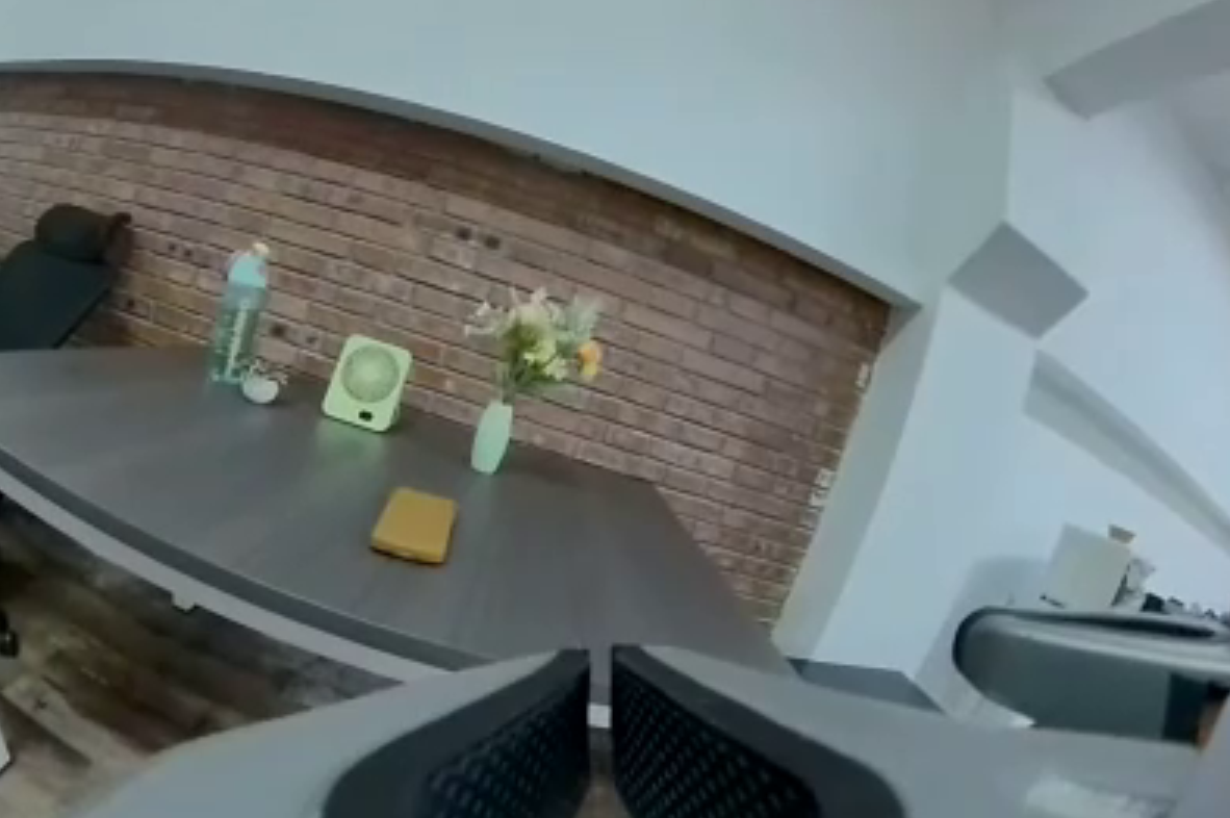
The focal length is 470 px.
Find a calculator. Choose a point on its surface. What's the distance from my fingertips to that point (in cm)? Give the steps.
Where the fingertips would meet: at (642, 635), depth ≈ 11.0 cm
Calculator: at (410, 529), depth ≈ 47.8 cm
Forward = object depth - fingertip depth = 47.8 - 11.0 = 36.8 cm
Right of the fingertips ≈ -22.3 cm
Down from the fingertips ≈ 6.5 cm
Distance = sqrt(forward^2 + right^2 + down^2) = sqrt(36.8^2 + (-22.3)^2 + 6.5^2) = 43.5 cm
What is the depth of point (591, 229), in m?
1.098
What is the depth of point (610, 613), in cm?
48.0
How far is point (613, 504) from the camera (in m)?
0.888
